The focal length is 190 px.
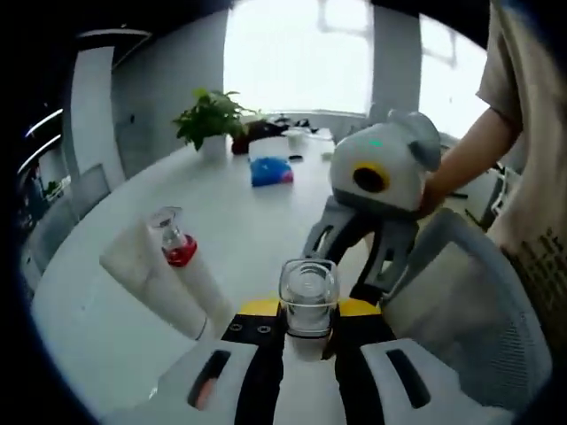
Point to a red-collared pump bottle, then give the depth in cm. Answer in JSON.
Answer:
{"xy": [182, 257], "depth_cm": 15.3}

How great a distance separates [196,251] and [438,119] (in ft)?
8.769

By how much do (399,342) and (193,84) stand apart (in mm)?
2712

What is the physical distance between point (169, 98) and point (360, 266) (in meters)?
2.837

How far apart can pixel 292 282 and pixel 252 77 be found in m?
2.386

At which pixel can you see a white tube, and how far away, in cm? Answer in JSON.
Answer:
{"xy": [146, 279], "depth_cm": 10.6}

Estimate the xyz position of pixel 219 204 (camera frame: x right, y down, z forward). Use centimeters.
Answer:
(-22.3, -3.5, 46.8)

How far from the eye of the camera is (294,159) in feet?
2.525

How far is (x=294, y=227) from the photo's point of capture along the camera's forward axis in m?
0.396

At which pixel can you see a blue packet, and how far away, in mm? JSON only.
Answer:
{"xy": [270, 171], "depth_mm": 545}

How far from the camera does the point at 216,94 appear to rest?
0.698 meters

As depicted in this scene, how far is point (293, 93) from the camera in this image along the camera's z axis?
1.807m

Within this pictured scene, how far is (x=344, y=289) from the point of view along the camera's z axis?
10.64 inches

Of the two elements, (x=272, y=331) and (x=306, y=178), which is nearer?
(x=272, y=331)

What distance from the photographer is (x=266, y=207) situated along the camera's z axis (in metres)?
0.459

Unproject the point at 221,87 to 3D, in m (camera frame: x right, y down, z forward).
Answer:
(-0.981, -1.576, 1.699)

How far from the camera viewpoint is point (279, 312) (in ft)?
0.301

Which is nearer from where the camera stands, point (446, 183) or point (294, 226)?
point (446, 183)

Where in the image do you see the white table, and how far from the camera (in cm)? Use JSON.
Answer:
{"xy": [239, 212], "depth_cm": 43.8}

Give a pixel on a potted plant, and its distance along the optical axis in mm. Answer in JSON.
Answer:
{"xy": [211, 120], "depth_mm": 650}

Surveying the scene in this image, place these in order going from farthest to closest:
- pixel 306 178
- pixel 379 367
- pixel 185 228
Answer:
pixel 306 178, pixel 185 228, pixel 379 367

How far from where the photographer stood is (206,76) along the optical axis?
5.183ft
